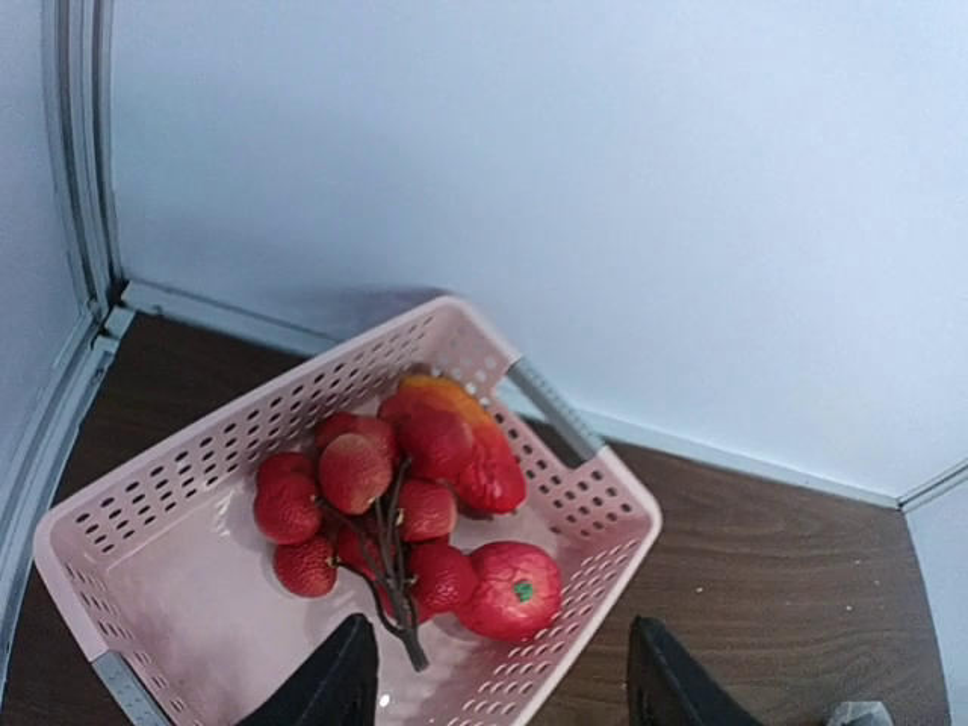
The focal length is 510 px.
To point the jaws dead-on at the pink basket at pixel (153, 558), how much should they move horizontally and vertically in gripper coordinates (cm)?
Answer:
19.9 centimeters left; 10.4 centimeters down
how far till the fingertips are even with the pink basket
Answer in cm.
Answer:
about 10.6 centimeters
